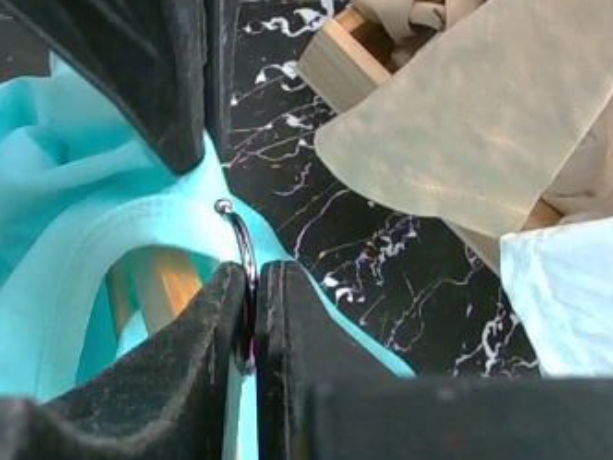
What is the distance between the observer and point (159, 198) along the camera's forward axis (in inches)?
7.94

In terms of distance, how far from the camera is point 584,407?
35mm

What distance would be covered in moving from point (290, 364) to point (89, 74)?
132 millimetres

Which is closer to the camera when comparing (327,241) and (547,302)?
(547,302)

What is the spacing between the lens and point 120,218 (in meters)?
0.209

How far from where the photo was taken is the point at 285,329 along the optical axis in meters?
0.104

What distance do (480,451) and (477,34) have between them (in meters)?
0.284

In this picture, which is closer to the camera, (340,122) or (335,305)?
(340,122)

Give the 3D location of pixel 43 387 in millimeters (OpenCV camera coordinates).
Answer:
(-86, 51, 238)

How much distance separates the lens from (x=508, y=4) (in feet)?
0.928

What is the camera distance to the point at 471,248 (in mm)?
546

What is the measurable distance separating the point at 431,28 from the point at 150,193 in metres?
0.337

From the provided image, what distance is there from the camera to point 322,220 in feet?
1.655

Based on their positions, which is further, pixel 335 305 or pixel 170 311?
pixel 335 305

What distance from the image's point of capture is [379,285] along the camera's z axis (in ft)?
1.644

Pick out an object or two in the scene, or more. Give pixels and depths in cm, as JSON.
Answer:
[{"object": "teal collar", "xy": [52, 268], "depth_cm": 23.8}]

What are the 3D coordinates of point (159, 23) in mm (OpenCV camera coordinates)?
(-37, -52, 178)

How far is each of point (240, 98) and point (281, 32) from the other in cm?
8.0
